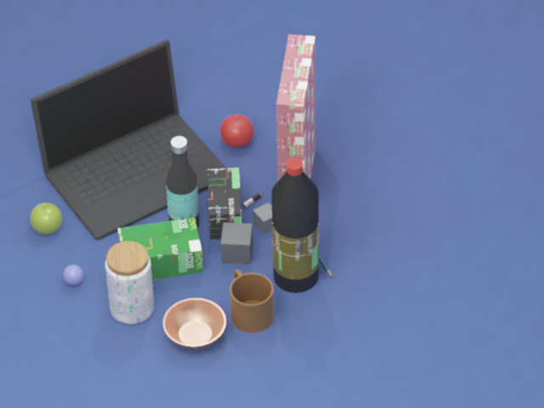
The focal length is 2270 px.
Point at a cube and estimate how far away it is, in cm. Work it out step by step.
Pixel: (263, 218)
Edges: (262, 206), (262, 231)
Size in pixels = 231 - 206 = 25 px
Real size: about 5.0 cm
Distance = focal length * real size / size in pixels = 2270 * 5.0 / 25 = 454.0 cm
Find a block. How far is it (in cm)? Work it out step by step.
Pixel: (236, 243)
Edges: (236, 223), (236, 263)
Size in pixels = 263 - 223 = 40 px
Real size: about 7.7 cm
Distance = focal length * real size / size in pixels = 2270 * 7.7 / 40 = 437.0 cm
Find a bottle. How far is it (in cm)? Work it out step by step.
Pixel: (181, 184)
Edges: (167, 183), (196, 182)
Size in pixels = sqrt((196 - 167)^2 + (183 - 182)^2) = 29 px
Real size: about 5.7 cm
Distance = focal length * real size / size in pixels = 2270 * 5.7 / 29 = 446.2 cm
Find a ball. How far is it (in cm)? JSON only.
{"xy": [73, 274], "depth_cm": 435.2}
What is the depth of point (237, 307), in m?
4.251
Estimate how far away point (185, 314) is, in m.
4.307
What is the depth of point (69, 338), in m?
4.289
